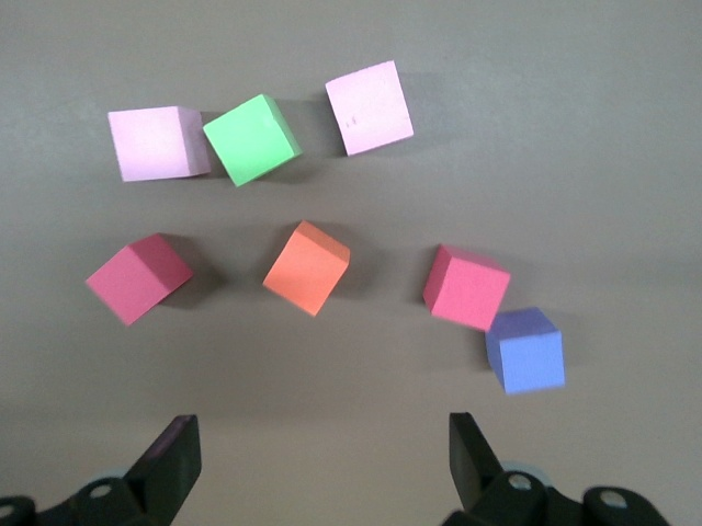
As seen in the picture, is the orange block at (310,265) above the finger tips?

Yep.

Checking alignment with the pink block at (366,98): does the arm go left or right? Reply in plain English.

Compared with the jaws, the pink block at (366,98) is off to the right.

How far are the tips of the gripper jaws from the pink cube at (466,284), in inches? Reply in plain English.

Measured at the fingertips, my distance to the pink cube at (466,284) is 10.4 in.

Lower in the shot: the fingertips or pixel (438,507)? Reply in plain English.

In the shot, pixel (438,507) appears lower than the fingertips.

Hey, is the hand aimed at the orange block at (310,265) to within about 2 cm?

nope

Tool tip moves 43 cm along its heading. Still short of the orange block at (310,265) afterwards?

nope

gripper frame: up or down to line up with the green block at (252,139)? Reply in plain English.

To aim directly at the green block at (252,139), the end effector must shift, in its own frame, up.

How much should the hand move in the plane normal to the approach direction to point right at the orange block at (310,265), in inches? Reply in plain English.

The in-plane displacement from the gripper axis to the orange block at (310,265) amounts to 1.0 in to the left and 1.3 in up.

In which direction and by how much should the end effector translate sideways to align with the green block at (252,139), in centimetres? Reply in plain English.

Measured left/right from the fingertips, the green block at (252,139) sits 7.4 cm to the left.

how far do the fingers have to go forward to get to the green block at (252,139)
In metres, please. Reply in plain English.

In the gripper's forward direction, the gap from the tips to the green block at (252,139) measures 0.222 m.

